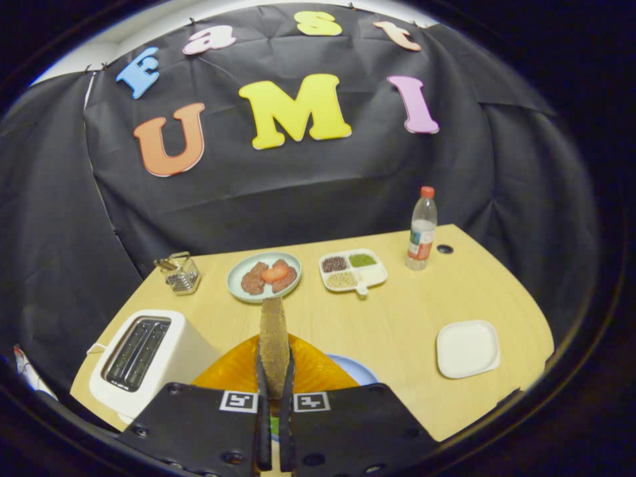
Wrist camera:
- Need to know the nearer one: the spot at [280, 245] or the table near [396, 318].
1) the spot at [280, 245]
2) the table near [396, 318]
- 2)
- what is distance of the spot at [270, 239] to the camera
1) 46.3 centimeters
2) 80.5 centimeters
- 2)
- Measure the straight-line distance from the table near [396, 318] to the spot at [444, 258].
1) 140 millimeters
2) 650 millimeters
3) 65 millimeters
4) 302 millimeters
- 4)
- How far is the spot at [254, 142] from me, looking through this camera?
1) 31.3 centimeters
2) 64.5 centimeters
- 2)
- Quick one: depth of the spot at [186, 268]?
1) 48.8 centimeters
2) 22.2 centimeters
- 1)
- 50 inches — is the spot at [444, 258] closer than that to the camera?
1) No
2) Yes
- 2)
